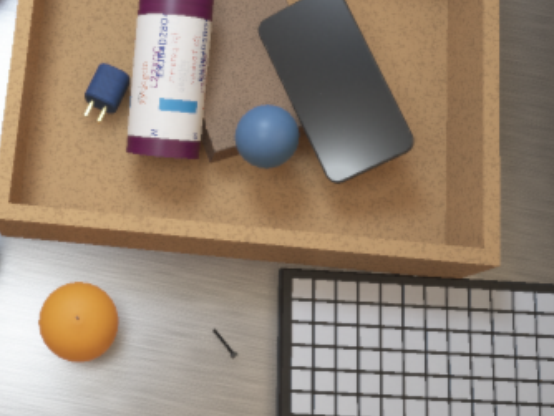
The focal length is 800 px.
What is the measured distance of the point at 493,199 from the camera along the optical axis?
0.68 metres

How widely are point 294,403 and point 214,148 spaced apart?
22.1 centimetres

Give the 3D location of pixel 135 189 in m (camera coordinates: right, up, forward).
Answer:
(-0.124, 0.016, 0.692)

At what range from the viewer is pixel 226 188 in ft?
2.33

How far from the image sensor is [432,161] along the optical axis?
2.481 feet

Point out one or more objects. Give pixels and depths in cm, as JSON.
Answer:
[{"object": "keyboard", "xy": [455, 355], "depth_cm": 70.8}, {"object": "ball", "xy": [266, 136], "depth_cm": 63.9}]

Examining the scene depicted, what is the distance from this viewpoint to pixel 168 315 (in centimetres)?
67.7

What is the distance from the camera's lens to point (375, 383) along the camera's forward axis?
0.69 meters

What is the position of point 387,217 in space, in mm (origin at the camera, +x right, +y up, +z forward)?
(94, -9, 735)

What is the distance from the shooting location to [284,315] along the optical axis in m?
0.68

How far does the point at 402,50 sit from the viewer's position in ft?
2.54

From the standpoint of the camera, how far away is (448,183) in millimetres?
749
